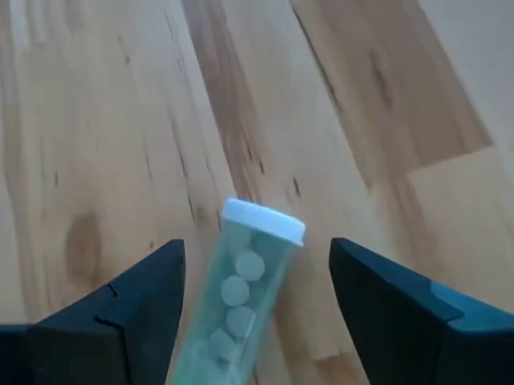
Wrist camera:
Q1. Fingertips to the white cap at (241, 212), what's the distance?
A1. 0.6 inches away.

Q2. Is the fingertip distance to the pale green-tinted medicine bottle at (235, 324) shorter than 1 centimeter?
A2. no

